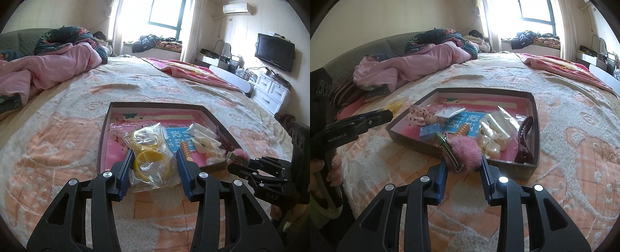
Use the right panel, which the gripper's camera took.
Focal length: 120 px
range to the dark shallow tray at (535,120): 19 centimetres
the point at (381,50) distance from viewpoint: 90 centimetres
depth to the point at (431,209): 12 centimetres
